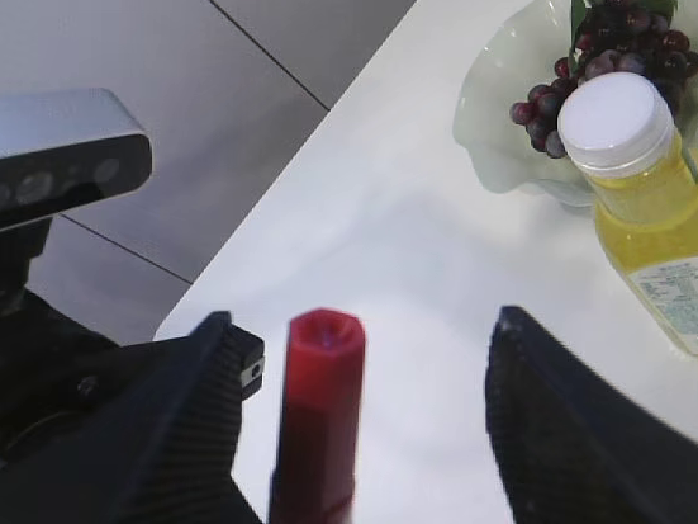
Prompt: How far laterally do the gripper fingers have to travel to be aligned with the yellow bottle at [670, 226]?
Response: Roughly 139 mm to the right.

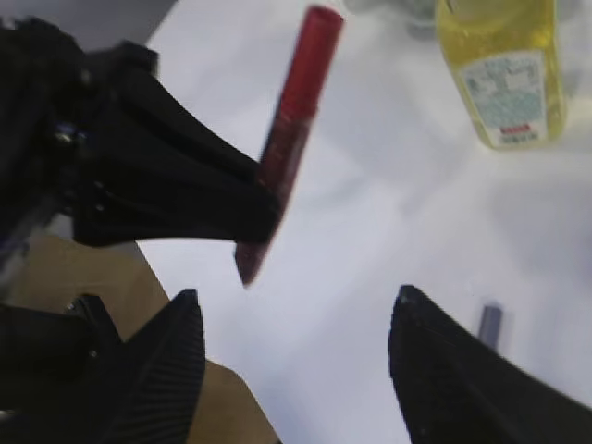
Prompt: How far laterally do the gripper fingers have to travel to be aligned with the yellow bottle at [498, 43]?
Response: Roughly 112 mm to the right.

